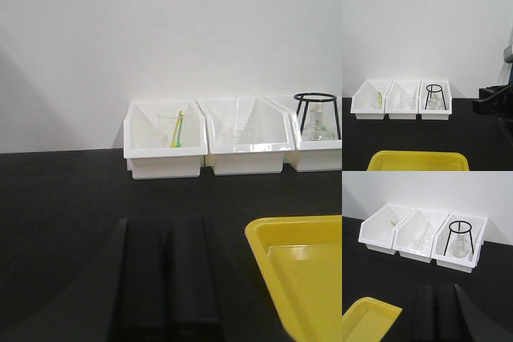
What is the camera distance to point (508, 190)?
1.985 feet

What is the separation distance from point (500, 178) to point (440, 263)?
1.197ft

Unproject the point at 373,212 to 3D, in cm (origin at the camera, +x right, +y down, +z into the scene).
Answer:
(-28.5, -23.0, 93.5)

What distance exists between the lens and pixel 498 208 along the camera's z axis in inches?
26.06

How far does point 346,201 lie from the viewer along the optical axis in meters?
0.954

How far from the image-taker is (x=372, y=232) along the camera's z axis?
781 millimetres

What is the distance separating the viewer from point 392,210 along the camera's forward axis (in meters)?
0.856

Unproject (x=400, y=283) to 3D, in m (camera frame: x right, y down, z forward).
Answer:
(-0.094, 0.093, 0.624)

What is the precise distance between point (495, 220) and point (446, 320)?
0.689 metres

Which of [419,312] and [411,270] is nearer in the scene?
[419,312]

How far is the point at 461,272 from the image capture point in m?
0.638

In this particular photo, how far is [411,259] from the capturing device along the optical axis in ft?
2.334

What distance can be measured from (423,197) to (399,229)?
19.3cm

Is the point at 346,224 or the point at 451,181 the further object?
the point at 346,224

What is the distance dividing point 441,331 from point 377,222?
0.774m

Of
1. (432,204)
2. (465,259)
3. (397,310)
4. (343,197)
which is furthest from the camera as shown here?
(343,197)

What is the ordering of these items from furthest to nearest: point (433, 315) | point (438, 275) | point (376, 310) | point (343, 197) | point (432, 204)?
1. point (343, 197)
2. point (432, 204)
3. point (438, 275)
4. point (376, 310)
5. point (433, 315)

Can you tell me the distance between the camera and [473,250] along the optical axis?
0.656 meters

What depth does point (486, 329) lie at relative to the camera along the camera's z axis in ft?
0.230

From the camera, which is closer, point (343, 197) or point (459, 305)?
point (459, 305)

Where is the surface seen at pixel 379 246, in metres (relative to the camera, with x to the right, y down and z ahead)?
(-0.189, -0.039, 0.706)

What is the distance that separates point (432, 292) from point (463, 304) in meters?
0.020

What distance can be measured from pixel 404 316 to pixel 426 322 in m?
0.012
